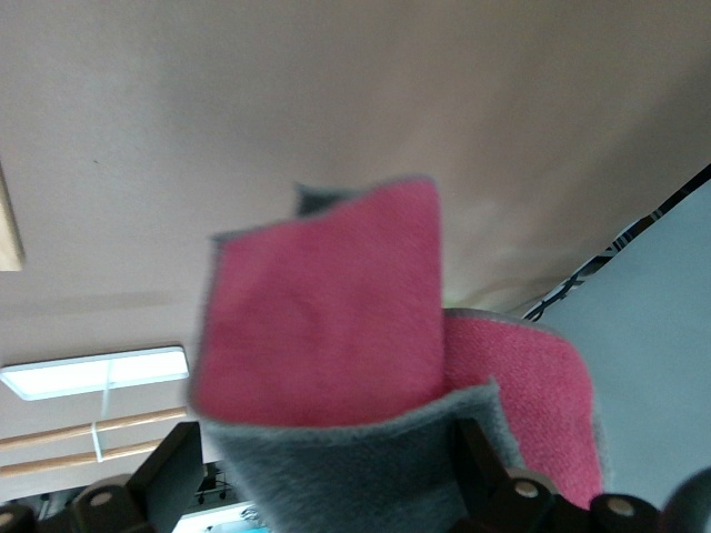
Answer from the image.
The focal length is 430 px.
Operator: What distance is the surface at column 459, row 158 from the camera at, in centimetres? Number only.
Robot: 48.1
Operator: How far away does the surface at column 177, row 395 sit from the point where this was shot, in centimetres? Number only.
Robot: 77.6
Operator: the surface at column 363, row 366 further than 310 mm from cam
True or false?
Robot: false
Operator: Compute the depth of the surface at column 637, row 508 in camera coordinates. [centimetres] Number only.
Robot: 9.3
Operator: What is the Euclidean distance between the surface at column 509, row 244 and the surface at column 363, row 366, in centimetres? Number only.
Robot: 57.0
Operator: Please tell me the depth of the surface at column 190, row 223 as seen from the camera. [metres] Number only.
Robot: 0.457
